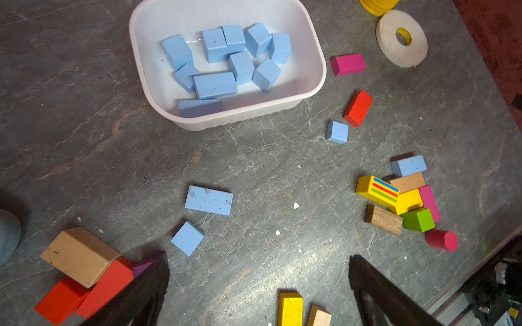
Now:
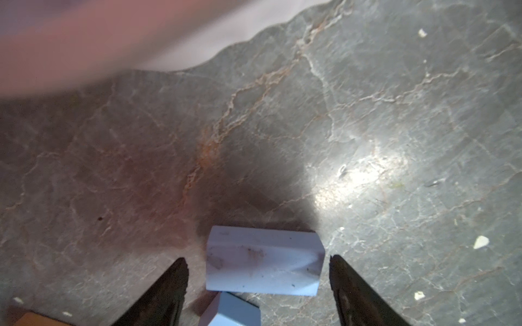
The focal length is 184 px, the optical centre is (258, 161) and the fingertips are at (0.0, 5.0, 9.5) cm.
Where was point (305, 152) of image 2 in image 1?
[229, 161]
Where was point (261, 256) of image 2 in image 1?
[209, 192]
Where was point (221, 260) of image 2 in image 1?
[194, 193]
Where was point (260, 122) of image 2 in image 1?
[214, 150]
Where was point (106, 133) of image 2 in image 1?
[161, 146]
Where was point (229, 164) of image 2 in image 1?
[202, 162]
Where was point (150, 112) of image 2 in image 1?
[179, 142]
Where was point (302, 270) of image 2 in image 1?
[224, 201]
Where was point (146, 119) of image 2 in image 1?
[177, 144]
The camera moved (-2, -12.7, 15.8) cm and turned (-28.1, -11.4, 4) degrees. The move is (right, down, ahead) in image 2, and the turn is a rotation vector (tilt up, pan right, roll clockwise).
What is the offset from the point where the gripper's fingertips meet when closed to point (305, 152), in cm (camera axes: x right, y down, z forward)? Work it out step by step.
In image 1: (229, 161)
Lens distortion: small
Without the rotation = (229, 161) rotated by (28.1, 11.4, -4) degrees = (262, 64)
Disparity in y = 64 − 152 = -88 px
Pixels from centre = 64 − 161 = -97 px
Depth = (focal length × move down − pixels from centre × move ahead) ÷ disparity = (184 × (-12.7) − (-97) × 15.8) ÷ (-88) = (-2336.8 − (-1532.6)) ÷ (-88) = -804.2 ÷ (-88) = 9.1 cm
Right of the camera = (x − centre x) × depth ÷ focal length = (305 − 258) × 9.1 ÷ 184 = 2.3 cm
Down from the camera = (y − centre y) × depth ÷ focal length = (152 − 161) × 9.1 ÷ 184 = -0.4 cm
From the fingertips = (right, down, depth) − fingertips = (2.3, -0.4, 9.1) − (0.0, 5.0, 9.5) = (2.3, -5.4, -0.4) cm
Would closing now pinch that exact spot? no
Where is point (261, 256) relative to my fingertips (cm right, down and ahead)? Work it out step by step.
In image 1: (209, 192)
Lens distortion: small
Without the rotation = (209, 192) rotated by (28.1, 11.4, -4) degrees = (245, 102)
Disparity in y = 102 − 256 = -154 px
Pixels from centre = 102 − 161 = -59 px
Depth = (focal length × move down − pixels from centre × move ahead) ÷ disparity = (184 × (-12.7) − (-59) × 15.8) ÷ (-154) = (-2336.8 − (-932.2)) ÷ (-154) = -1404.6 ÷ (-154) = 9.1 cm
Right of the camera ≈ 0.1 cm
Down from the camera ≈ 4.4 cm
From the fingertips = (right, down, depth) − fingertips = (0.1, 4.4, 9.1) − (0.0, 5.0, 9.5) = (0.1, -0.6, -0.4) cm
Would closing now pinch that exact spot? yes
